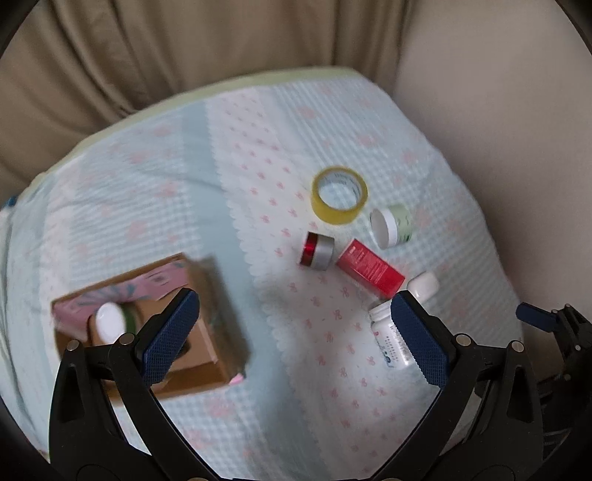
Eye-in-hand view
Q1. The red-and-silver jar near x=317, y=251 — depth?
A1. 32.2cm

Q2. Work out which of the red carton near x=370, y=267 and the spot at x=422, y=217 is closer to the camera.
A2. the red carton near x=370, y=267

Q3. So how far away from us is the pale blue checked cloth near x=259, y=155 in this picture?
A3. 44.8cm

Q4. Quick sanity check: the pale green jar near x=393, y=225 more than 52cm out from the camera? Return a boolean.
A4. false

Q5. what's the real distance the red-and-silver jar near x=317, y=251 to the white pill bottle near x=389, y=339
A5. 16.9cm

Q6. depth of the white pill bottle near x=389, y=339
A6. 28.2cm

